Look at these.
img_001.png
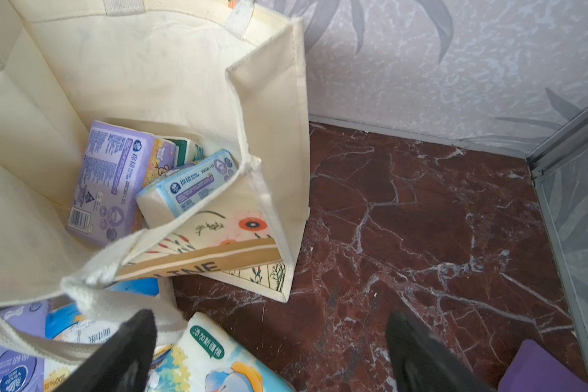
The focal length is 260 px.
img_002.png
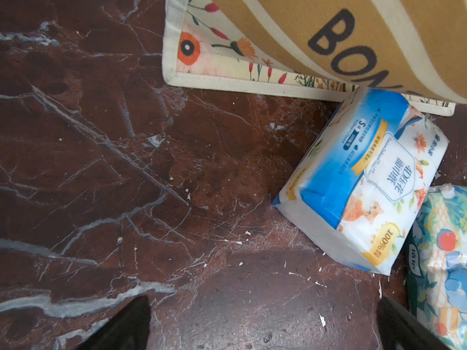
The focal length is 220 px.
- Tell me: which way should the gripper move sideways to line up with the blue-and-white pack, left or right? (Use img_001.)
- left
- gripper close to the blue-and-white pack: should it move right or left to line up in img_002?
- right
